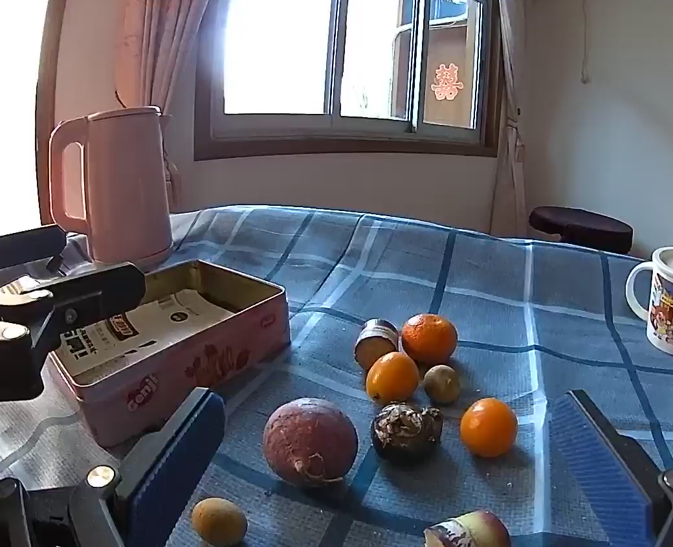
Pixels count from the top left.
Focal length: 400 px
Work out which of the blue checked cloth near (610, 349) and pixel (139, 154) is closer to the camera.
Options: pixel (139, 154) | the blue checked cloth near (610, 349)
the blue checked cloth near (610, 349)
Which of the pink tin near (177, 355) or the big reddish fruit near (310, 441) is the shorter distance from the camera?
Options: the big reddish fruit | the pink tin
the big reddish fruit
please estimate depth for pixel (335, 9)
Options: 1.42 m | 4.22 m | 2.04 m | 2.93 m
1.42 m
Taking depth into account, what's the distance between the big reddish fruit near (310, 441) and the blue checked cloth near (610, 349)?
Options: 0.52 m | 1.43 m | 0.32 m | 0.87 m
0.32 m
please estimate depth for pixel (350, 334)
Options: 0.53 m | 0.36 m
0.36 m
